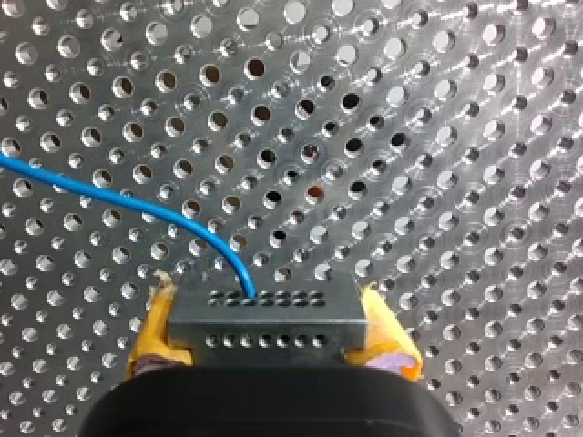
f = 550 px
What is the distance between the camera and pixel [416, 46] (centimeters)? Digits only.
23.9
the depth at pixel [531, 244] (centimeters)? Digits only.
26.8
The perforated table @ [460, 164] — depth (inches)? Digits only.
10.1
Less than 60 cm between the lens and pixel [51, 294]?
Yes.
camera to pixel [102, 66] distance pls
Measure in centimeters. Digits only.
24.3
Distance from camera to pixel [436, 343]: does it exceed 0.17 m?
Yes.
